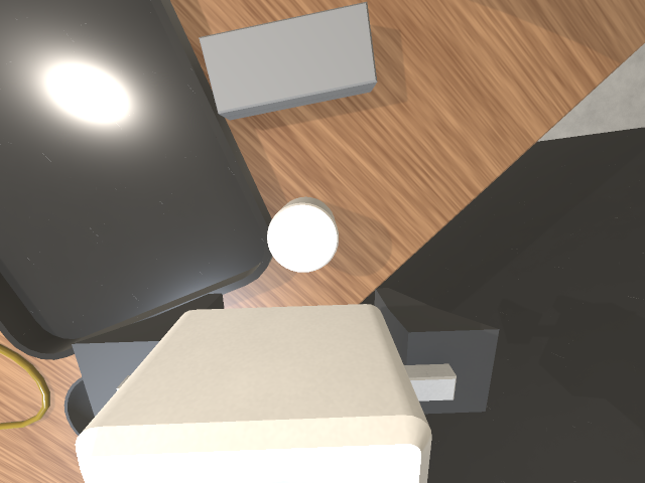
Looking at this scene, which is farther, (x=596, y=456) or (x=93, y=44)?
(x=596, y=456)

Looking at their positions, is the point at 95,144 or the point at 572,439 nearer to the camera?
the point at 95,144

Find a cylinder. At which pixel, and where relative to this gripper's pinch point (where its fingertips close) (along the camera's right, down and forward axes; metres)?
[303, 234], offset (-0.004, -0.033, 0.086)

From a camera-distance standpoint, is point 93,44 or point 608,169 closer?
point 93,44

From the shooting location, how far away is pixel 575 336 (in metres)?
0.338

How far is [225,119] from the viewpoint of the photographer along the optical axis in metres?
0.246

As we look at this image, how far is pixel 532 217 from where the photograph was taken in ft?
1.782

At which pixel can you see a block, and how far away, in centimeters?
(291,61), 20.9 centimeters

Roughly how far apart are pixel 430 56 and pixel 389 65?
3.5 centimetres

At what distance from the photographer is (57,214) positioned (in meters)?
0.263

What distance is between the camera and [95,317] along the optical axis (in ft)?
0.946

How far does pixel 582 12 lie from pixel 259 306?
0.376m

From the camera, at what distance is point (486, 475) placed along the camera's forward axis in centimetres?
30.7

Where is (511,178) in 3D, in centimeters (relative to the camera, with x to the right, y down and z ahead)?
(46.6, -15.5, 70.3)

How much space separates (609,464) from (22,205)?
0.569 m

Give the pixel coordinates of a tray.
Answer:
(113,174)

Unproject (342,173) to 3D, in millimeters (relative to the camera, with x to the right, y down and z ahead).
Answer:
(18, -62, 259)

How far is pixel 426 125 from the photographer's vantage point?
0.249 meters

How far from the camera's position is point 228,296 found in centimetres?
28.7

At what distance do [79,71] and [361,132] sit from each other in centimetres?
23.9
